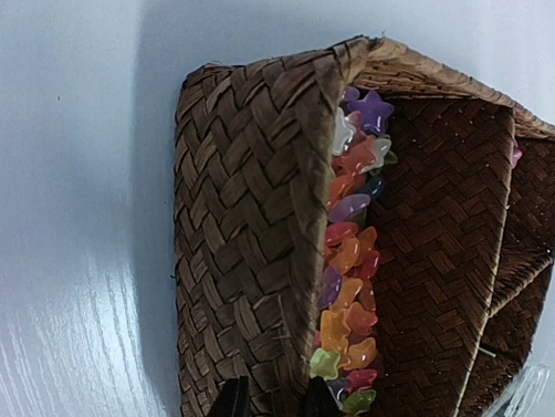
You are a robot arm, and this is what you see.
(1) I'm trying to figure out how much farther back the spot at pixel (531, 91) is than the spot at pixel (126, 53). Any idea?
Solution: 246 millimetres
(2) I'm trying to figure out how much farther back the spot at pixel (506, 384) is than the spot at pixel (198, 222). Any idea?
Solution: 115 millimetres
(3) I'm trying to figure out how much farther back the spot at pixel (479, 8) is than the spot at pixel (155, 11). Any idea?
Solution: 140 millimetres
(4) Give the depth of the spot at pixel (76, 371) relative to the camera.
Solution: 122 millimetres
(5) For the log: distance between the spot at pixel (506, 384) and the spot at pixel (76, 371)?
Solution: 290 millimetres
